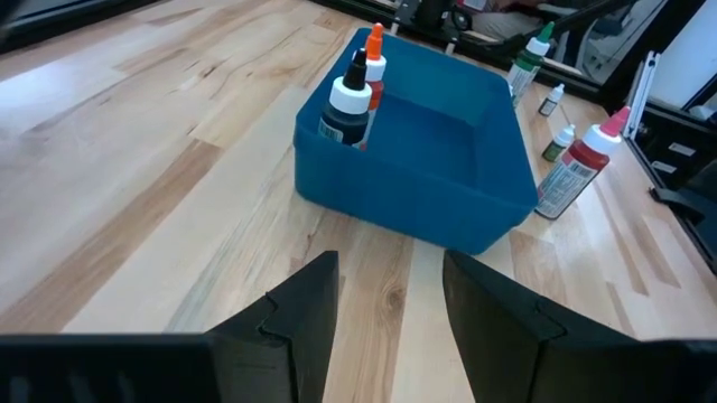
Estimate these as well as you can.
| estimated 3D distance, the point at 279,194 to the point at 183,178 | 74mm |
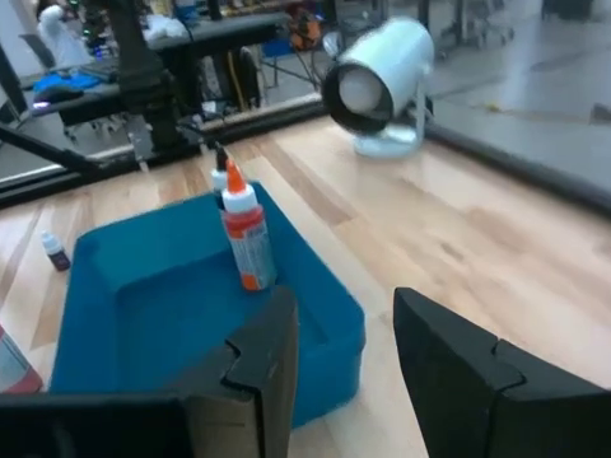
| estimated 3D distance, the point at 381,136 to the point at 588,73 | 3611mm |
